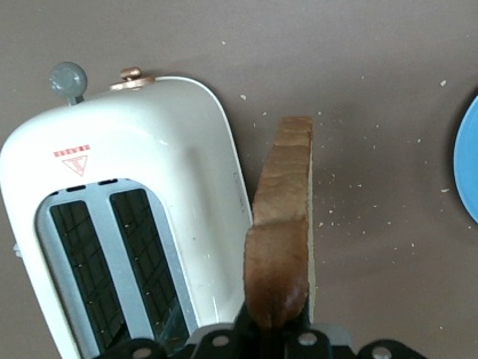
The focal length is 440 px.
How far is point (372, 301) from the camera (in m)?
0.48
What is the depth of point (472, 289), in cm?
48.3
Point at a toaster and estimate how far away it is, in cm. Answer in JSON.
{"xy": [124, 190], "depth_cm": 28.8}
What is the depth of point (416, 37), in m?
0.42
